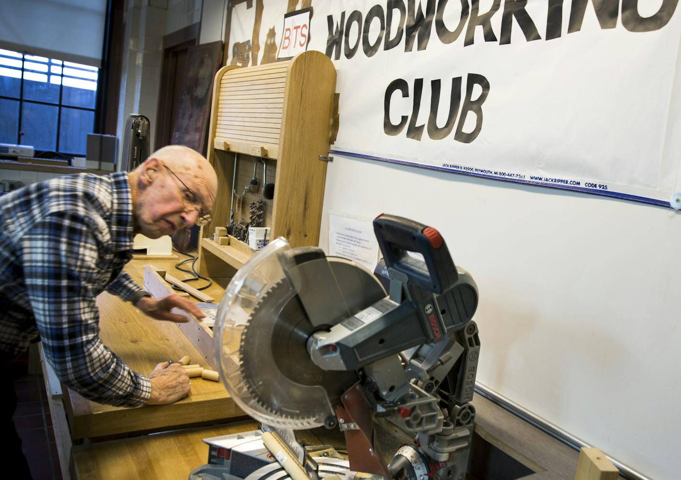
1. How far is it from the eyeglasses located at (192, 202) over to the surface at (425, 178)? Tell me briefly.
roughly 0.62 m
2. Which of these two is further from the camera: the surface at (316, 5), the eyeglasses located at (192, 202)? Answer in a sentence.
The farther one is the surface at (316, 5).
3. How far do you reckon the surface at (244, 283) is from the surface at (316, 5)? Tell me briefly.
roughly 1.37 m
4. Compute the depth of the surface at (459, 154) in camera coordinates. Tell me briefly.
About 1.96 m.
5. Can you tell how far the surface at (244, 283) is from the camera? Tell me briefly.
1.43 m, roughly.
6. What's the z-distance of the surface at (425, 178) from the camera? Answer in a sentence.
It's 2.07 m away.
